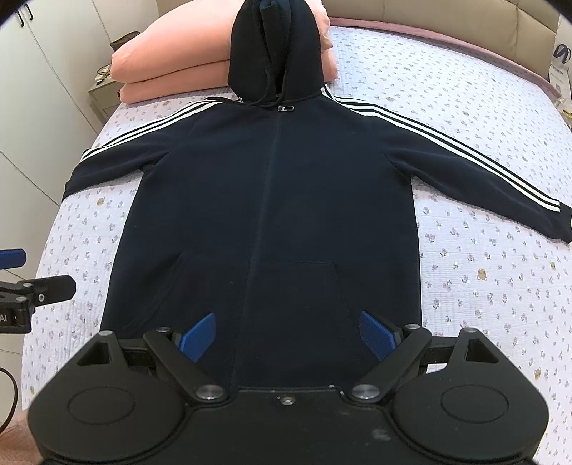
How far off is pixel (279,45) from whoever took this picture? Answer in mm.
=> 514 mm.
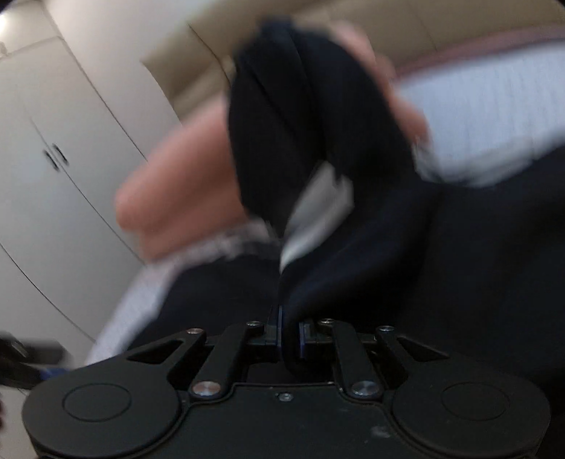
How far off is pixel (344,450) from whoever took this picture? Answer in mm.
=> 37 mm.
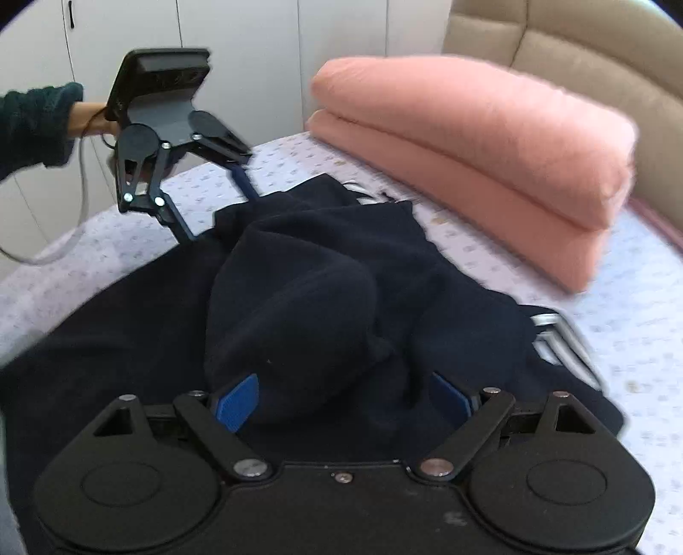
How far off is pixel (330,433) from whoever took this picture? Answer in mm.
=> 234 mm.
